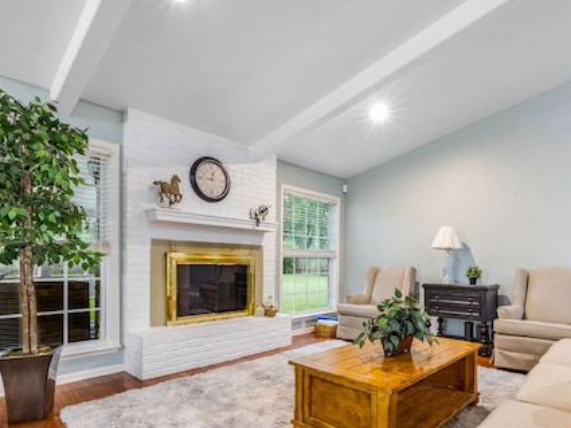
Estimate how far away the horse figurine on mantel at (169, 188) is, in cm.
342.2
